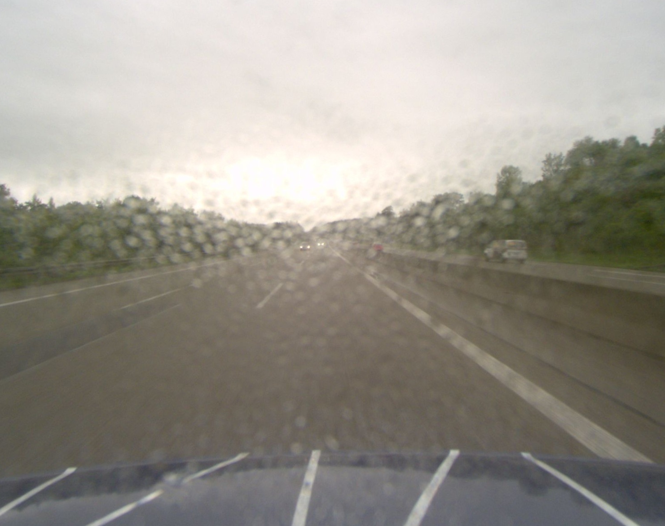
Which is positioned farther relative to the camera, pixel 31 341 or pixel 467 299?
pixel 467 299

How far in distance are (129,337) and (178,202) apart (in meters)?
46.5

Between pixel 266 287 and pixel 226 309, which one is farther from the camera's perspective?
pixel 266 287

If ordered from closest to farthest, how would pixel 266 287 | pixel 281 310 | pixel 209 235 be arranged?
pixel 281 310
pixel 266 287
pixel 209 235

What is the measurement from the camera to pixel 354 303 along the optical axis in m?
10.9

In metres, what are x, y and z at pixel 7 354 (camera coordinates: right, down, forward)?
(-5.31, 1.47, 6.51)

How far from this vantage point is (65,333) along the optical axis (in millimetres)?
7991

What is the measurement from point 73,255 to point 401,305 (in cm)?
2515

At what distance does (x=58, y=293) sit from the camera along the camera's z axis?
14.8 m

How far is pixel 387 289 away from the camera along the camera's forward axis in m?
13.6

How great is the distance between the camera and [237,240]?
241ft

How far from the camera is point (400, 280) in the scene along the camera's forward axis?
53.5ft

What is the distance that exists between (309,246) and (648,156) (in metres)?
51.7

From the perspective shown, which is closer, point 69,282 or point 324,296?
point 324,296

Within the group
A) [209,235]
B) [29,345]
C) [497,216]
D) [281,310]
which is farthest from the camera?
[497,216]

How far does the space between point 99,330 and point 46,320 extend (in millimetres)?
2268

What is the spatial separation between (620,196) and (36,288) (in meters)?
51.4

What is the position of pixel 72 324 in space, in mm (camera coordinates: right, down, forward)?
(-5795, 1355, 8876)

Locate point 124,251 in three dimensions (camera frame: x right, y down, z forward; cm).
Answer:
(-1949, -115, 3723)

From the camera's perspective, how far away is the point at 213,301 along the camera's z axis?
39.3 ft

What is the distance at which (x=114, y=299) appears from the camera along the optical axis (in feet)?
41.9

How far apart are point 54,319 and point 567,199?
5620 cm

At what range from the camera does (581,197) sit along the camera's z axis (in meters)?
53.8
